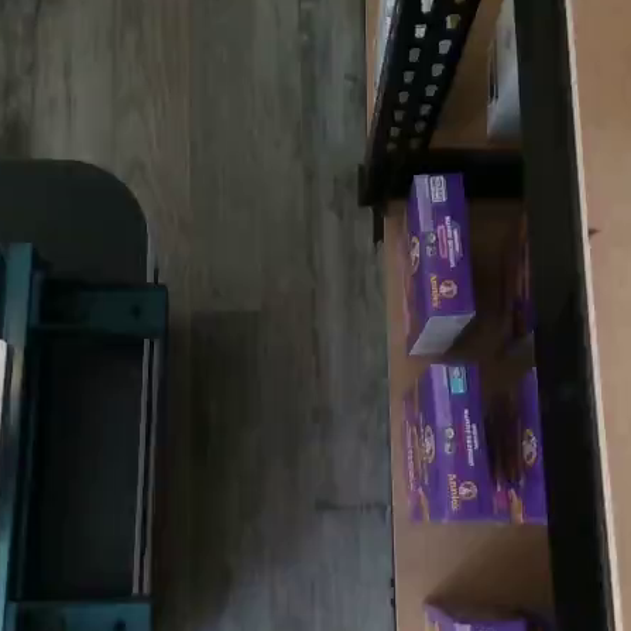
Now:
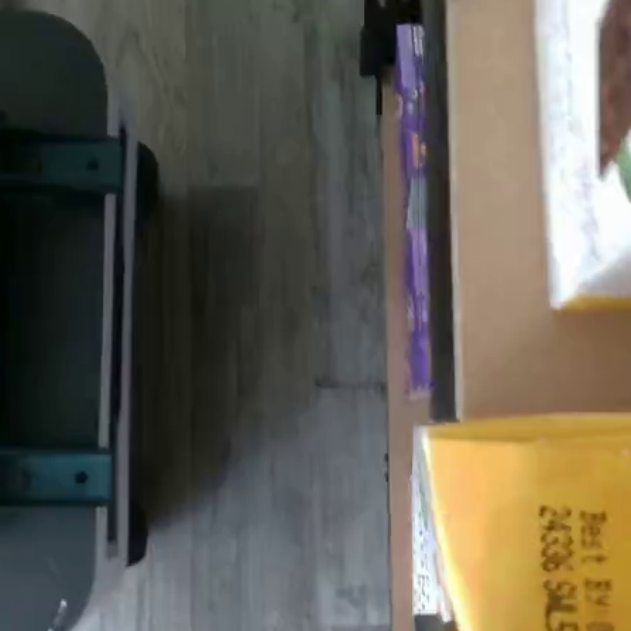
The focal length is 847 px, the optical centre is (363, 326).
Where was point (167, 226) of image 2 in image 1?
[169, 350]
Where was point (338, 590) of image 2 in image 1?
out of view
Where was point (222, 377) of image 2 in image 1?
[223, 502]
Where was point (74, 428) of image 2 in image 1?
[108, 573]
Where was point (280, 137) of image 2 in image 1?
[281, 264]
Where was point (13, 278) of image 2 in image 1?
[49, 421]
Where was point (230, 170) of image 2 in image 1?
[233, 295]
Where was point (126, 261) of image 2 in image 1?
[156, 399]
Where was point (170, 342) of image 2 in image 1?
[170, 467]
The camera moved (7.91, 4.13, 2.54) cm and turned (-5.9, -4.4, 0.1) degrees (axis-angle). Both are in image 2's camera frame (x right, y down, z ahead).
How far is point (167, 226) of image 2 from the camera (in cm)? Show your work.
In image 1: (169, 350)
Lens distortion: small
With the camera's turn undone = (169, 350) rotated by (5.9, 4.4, -0.1) degrees = (236, 263)
Disparity in x = 236 - 167 = 69 px
Pixels from centre = 236 - 363 = -127 px
Depth = (focal length · move right - pixels from centre · move ahead) / disparity = (847 · 7.91 - (-127) · 2.54) / 69 = (6699.77 - (-322.58)) / 69 = 7022.35 / 69 = 101.8 cm
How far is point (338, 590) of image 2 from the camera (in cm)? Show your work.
In image 1: out of view, so can't triangulate
Depth by eye ≈ 95.3 cm
